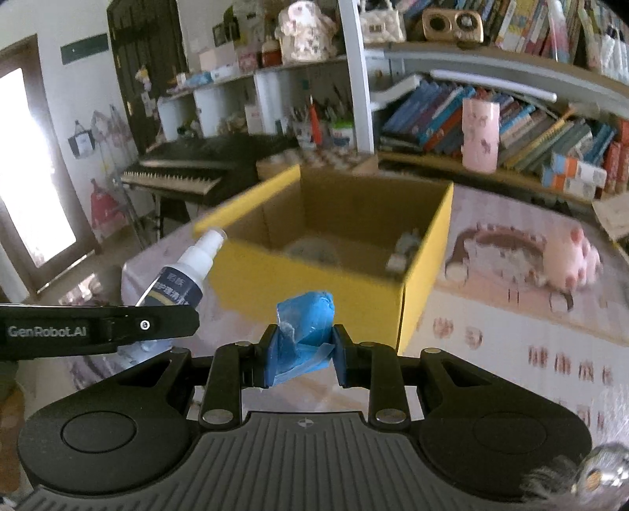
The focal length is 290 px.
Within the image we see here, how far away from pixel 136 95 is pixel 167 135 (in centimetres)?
97.3

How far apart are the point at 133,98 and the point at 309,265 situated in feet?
8.448

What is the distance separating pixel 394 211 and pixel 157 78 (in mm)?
2010

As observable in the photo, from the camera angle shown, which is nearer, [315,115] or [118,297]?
[315,115]

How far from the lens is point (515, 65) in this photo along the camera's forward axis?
0.433 m

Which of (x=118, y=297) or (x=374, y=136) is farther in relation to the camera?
(x=118, y=297)

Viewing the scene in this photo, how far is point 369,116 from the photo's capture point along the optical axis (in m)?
0.659

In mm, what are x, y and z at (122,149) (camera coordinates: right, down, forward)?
(-1629, -1006, 2145)

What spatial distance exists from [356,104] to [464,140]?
0.908ft

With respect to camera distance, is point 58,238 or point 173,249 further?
point 58,238

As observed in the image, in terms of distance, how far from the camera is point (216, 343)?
1.080 ft

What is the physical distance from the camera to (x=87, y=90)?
168.5 cm

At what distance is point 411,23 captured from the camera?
19.49 inches

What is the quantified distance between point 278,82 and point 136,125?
1861 mm

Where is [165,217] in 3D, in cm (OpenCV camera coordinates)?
(-75.5, -24.3, 148.4)

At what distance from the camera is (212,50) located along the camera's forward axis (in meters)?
1.100

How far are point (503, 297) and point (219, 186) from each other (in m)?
0.690

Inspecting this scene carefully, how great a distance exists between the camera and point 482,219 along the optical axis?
469mm

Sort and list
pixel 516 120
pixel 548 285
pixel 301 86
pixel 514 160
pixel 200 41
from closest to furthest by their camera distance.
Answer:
pixel 548 285 → pixel 516 120 → pixel 514 160 → pixel 301 86 → pixel 200 41

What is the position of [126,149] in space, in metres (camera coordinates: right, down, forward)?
(-1.601, -1.016, 2.178)

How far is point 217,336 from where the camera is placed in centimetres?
33.8

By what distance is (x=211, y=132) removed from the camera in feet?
3.976

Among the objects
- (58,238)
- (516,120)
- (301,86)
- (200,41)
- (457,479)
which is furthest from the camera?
(58,238)
